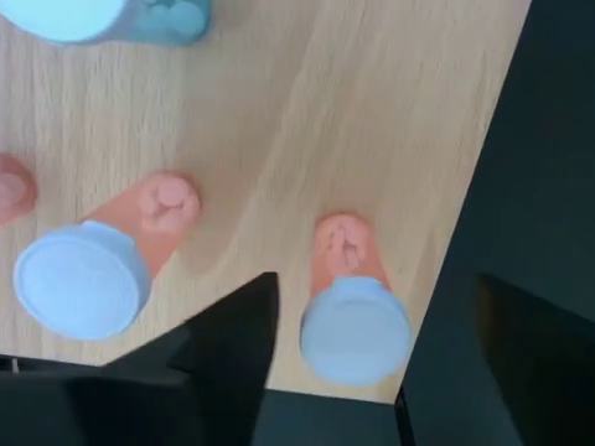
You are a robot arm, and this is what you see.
**Question:** If the picture were rotated 90 degrees to the left, would the white cap at (79, 276) sit below or above the pink bottle at (355, 323)?
**Answer:** below

**Question:** If the pink bottle at (355, 323) slid into the white cap at (79, 276), which way would the white cap at (79, 276) get knocked from the camera's view, right or left?
**Answer:** left

